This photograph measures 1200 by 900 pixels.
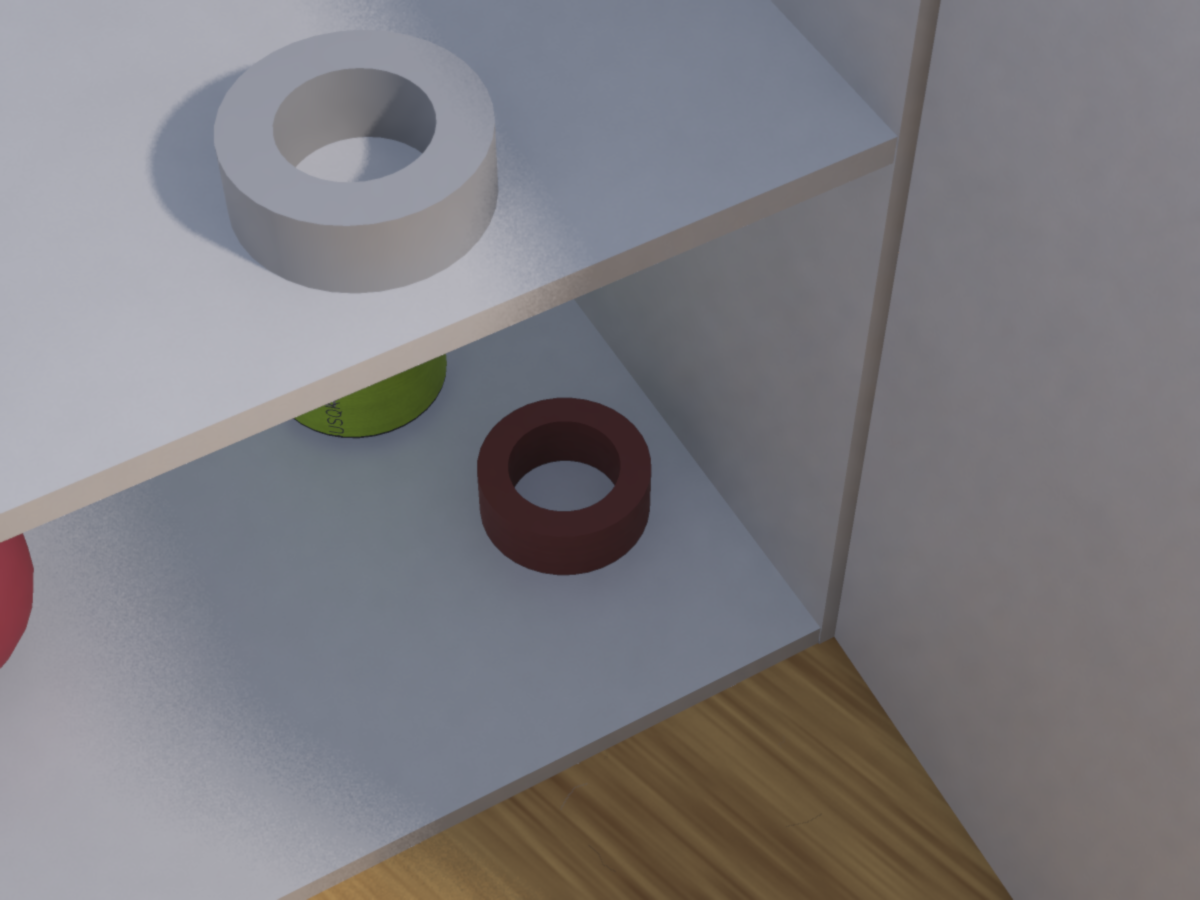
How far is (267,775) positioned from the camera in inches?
21.96

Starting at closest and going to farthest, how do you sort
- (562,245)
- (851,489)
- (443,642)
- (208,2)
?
(562,245), (208,2), (851,489), (443,642)

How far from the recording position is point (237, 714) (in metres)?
0.569

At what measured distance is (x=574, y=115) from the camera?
44.0 centimetres

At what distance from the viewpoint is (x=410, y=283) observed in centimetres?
41.1

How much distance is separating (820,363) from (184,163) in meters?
0.167

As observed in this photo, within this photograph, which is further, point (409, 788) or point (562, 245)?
point (409, 788)

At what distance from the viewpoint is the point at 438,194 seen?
400mm

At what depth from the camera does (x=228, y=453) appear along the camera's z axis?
623mm

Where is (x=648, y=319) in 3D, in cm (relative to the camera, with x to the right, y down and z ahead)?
(1.4, -3.8, 60.9)

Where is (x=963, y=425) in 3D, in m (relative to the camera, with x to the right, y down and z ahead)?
(0.081, -0.005, 0.467)

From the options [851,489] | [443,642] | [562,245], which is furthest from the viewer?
[443,642]

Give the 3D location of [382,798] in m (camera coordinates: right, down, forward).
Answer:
(-0.057, 0.092, 0.554)

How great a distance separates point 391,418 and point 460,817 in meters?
0.126

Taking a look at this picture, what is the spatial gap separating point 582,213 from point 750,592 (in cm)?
19.7

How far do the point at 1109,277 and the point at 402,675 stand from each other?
0.257 meters

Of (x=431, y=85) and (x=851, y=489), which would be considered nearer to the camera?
(x=431, y=85)

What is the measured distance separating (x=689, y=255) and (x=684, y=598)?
0.323ft

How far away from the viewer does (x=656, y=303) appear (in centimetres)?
59.8

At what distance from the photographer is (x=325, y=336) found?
40.3 centimetres

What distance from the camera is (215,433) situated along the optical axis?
39.2 centimetres

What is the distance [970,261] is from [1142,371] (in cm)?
5.7

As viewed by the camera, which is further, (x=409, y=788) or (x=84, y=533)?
(x=84, y=533)
